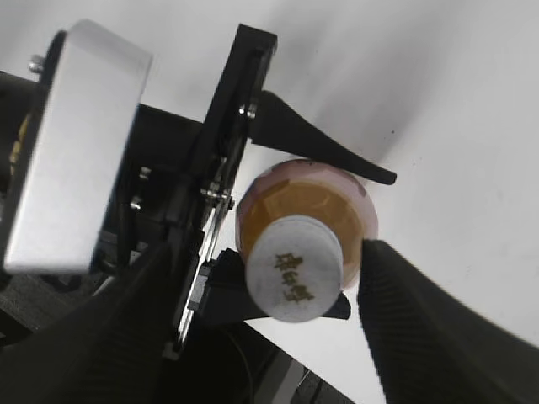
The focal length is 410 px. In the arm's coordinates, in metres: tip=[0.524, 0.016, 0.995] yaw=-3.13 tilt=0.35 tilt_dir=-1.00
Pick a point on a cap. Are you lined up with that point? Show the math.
Cap: pixel (292, 268)
Spot straight below the gripper: (269, 269)
Gap right in the image ≈ 0.007 m
Gap up in the image ≈ 0.001 m
Image right, in the arm's axes = (cos(yaw), sin(yaw)) = (cos(-3.13), sin(-3.13)) = (-1.000, -0.012)
Image up, in the arm's axes = (-sin(yaw), cos(yaw)) = (0.012, -1.000)
Move = gap right * image right + gap up * image up = 0.007 * (-1.000, -0.012) + 0.001 * (0.012, -1.000) = (-0.007, -0.001) m
New position = tip + move = (0.524, 0.016) + (-0.007, -0.001) = (0.517, 0.015) m
Length of the move = sqrt((-0.007)^2 + (-0.001)^2) = 0.007 m
Lined up (within 0.02 m)? 0.007 < 0.02, so yes
